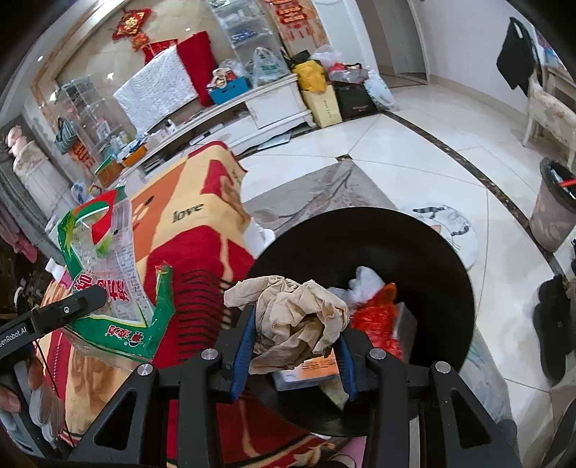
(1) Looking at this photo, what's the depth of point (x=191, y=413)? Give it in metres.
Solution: Roughly 0.049 metres.
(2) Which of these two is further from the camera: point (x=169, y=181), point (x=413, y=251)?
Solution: Point (x=169, y=181).
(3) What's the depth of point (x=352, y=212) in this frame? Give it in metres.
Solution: Roughly 0.215 metres.
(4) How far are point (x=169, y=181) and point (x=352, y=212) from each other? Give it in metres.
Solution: Roughly 0.436 metres.
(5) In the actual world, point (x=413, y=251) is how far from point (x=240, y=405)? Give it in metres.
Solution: Roughly 0.223 metres.
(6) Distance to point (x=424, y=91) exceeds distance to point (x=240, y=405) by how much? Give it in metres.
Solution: Roughly 1.460 metres.
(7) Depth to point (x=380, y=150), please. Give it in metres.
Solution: Roughly 1.102 metres.
